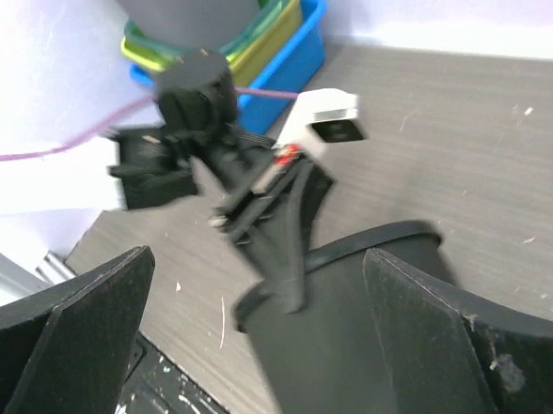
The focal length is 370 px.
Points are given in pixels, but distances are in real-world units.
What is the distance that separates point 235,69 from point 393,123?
28.3 centimetres

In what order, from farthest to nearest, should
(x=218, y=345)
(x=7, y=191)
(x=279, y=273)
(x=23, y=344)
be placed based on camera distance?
(x=218, y=345), (x=7, y=191), (x=279, y=273), (x=23, y=344)

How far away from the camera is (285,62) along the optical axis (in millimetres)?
672

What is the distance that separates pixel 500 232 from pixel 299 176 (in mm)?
339

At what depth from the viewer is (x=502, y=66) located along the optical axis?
61.7 cm

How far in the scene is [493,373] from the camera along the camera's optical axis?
0.224 ft

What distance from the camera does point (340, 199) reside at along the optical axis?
2.002 feet

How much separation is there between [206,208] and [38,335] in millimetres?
646

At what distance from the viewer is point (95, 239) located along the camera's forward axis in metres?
0.795

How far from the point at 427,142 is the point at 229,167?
398 millimetres

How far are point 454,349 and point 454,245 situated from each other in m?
0.474

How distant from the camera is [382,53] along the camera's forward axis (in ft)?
2.415

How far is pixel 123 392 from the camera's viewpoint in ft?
1.911

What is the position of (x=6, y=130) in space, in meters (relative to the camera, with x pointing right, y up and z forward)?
(-0.525, 0.150, 0.691)

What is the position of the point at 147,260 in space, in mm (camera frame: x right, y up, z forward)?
(-51, -21, 142)

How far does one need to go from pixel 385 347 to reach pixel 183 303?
0.551m

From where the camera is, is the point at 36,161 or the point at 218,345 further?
the point at 218,345

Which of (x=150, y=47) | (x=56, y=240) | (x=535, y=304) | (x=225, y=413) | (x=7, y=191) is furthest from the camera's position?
(x=56, y=240)

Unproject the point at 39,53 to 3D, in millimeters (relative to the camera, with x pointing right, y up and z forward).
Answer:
(-460, 297, 693)

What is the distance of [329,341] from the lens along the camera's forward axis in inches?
10.81

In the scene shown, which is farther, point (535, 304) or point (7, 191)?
point (535, 304)

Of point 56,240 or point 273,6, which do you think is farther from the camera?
point 56,240

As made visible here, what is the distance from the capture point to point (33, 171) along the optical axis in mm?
327
